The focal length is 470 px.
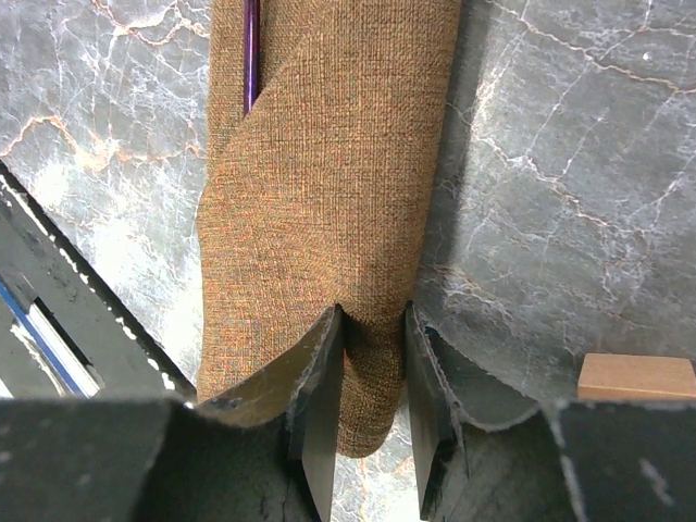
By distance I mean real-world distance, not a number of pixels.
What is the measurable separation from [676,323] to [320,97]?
110 millimetres

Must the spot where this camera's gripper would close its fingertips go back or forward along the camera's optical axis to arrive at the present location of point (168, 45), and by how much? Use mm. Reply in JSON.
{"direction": "forward", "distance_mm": 48}

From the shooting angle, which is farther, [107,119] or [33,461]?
[107,119]

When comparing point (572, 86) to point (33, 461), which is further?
point (572, 86)

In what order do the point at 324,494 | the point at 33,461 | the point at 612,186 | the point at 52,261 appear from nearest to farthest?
the point at 33,461, the point at 324,494, the point at 612,186, the point at 52,261

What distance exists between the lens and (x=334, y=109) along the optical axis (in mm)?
124

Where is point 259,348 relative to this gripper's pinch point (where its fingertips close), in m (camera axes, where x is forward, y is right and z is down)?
(0.011, -0.038, 0.012)

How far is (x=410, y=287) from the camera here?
0.457 feet

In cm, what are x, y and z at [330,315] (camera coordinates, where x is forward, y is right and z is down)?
(13.3, -0.5, 1.5)

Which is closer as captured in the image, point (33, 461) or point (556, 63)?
point (33, 461)

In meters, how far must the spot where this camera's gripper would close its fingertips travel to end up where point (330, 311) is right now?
0.019

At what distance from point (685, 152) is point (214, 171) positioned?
133mm

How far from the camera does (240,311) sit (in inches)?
6.25

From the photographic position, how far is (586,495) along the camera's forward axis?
0.097ft

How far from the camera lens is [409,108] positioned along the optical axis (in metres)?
0.119

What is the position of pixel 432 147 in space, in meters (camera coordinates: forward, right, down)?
(0.125, 0.023, -0.030)

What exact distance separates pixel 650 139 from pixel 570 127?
0.020 metres

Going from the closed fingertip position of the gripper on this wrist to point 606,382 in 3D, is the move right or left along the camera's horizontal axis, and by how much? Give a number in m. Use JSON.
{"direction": "right", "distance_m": 0.053}

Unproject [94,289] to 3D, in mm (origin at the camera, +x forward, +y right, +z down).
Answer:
(249, -130, 15)

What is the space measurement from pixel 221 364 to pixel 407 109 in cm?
10.7

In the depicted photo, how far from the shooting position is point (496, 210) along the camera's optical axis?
0.446 feet

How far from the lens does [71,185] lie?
0.246 m

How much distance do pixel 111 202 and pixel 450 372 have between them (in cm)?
19.9

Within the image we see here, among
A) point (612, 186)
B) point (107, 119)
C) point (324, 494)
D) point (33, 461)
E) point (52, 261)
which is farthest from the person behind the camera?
point (52, 261)

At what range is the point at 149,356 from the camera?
0.762 feet

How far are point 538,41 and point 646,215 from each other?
0.055 metres

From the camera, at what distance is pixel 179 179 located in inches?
8.05
